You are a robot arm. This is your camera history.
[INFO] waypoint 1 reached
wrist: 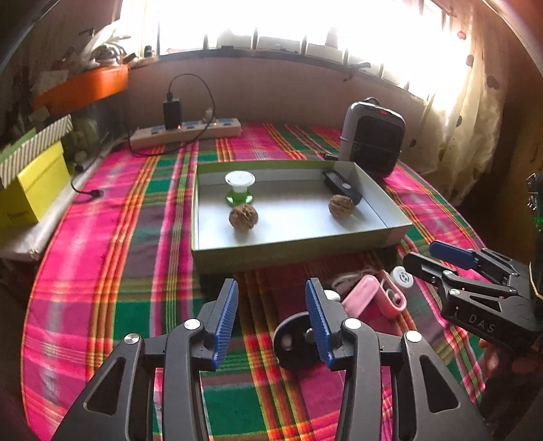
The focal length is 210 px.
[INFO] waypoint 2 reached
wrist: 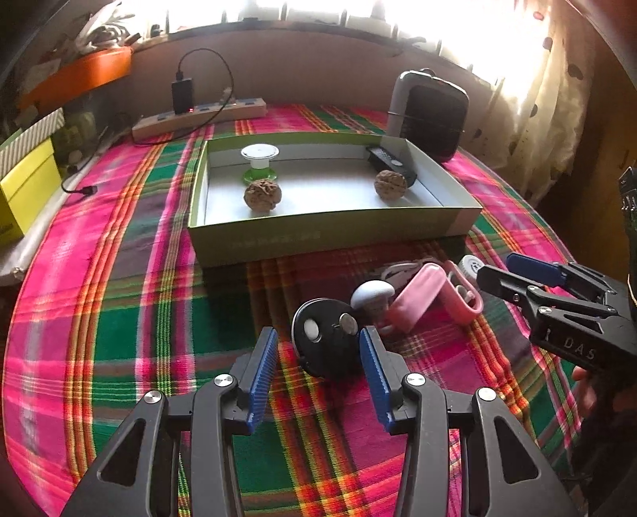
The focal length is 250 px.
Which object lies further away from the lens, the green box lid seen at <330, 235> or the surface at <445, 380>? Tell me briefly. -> That would be the green box lid seen at <330, 235>.
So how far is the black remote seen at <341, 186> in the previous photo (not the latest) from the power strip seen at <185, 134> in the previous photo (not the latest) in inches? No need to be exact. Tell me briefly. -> I'd say 13in.
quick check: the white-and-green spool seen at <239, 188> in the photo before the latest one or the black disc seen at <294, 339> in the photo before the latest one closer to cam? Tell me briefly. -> The closer one is the black disc.
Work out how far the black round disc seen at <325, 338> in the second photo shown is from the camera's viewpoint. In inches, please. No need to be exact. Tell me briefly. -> Estimated at 4in.
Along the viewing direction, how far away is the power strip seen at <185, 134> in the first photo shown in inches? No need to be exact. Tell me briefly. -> I'd estimate 15in.
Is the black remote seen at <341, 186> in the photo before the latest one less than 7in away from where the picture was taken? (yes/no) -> No
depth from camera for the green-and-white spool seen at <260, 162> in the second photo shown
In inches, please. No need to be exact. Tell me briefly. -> It's 8in away.
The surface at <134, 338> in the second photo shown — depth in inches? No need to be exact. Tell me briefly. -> Maybe 4in.
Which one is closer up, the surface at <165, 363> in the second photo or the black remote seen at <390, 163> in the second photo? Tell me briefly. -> The surface at <165, 363> in the second photo.
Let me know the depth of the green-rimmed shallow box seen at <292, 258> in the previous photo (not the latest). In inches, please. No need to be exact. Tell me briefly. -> Somewhere near 7in.
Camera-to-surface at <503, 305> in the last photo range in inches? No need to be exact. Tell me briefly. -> Its depth is about 6in.
